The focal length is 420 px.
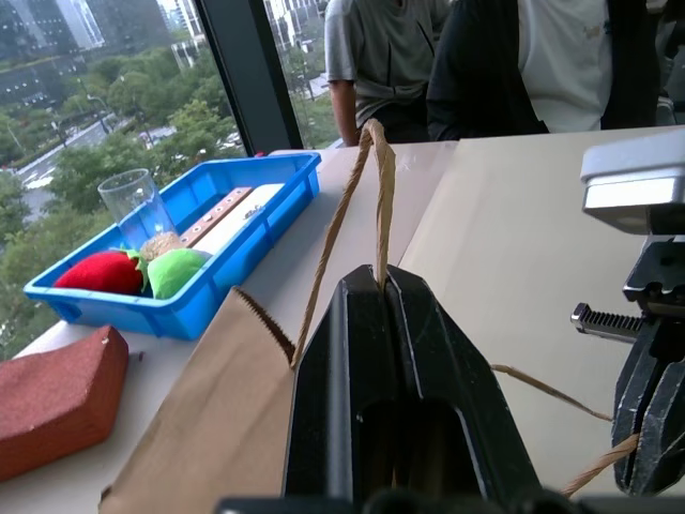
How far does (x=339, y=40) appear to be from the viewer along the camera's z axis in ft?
3.658

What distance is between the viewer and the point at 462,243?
453mm

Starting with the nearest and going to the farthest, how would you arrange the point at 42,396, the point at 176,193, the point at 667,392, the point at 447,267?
the point at 667,392 < the point at 42,396 < the point at 447,267 < the point at 176,193

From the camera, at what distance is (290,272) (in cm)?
48.2

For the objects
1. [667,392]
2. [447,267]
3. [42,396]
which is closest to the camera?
[667,392]

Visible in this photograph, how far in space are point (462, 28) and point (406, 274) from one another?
0.917m

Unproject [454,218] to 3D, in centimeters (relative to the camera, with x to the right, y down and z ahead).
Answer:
(13.0, -4.7, 49.8)

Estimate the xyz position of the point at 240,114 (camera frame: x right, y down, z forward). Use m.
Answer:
(-0.316, -0.446, 1.295)

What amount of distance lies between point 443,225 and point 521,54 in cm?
57.2

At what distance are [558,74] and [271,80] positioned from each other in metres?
0.749

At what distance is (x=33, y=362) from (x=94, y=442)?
10.6 centimetres

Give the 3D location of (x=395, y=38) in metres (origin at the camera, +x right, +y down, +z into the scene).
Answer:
(0.148, -0.631, 1.198)

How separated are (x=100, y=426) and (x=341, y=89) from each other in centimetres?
105.3

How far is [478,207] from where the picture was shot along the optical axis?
507mm

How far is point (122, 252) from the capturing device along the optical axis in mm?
500

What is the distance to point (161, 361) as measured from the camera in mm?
408

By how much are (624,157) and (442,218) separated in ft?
1.160

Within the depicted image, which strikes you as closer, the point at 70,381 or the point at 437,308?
the point at 437,308

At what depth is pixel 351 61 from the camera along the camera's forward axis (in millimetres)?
1144

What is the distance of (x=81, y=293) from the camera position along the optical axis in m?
0.429

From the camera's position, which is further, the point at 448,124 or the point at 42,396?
the point at 448,124

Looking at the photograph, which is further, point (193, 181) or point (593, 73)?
point (593, 73)

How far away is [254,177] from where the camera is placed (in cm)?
67.4
